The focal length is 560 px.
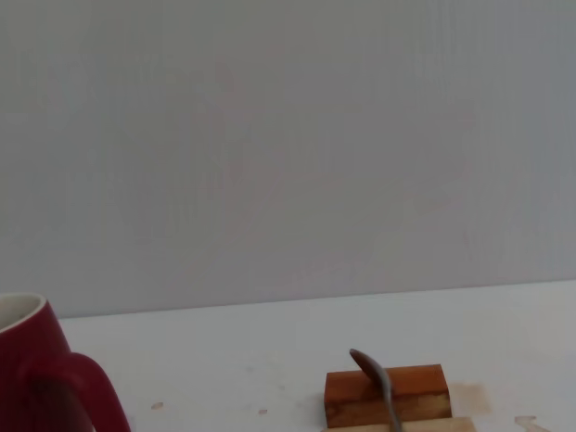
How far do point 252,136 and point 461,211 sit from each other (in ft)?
0.558

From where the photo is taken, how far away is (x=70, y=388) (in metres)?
0.232

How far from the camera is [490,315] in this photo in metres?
0.383

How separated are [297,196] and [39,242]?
22.6 cm

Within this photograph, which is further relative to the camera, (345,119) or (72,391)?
(345,119)

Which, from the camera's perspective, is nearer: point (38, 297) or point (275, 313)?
point (38, 297)

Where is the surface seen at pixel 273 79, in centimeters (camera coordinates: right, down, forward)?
(-1.1, -10.2, 42.1)

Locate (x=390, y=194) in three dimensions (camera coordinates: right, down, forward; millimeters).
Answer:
(80, -17, 434)

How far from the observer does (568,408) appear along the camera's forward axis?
0.873 feet

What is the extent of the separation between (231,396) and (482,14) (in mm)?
303

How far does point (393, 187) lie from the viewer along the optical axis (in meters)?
0.432

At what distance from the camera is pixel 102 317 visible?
494 mm

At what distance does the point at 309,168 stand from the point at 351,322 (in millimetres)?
122

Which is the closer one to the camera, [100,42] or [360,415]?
[360,415]

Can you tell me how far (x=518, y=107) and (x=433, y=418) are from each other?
0.244m

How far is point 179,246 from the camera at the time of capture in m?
0.468

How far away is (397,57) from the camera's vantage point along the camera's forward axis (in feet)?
1.333

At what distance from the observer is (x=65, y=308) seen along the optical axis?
50.3 centimetres

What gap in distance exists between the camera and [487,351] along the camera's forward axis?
13.11 inches

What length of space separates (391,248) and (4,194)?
0.324 m

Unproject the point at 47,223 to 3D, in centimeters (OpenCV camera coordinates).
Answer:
(-20.2, 0.7, 47.8)
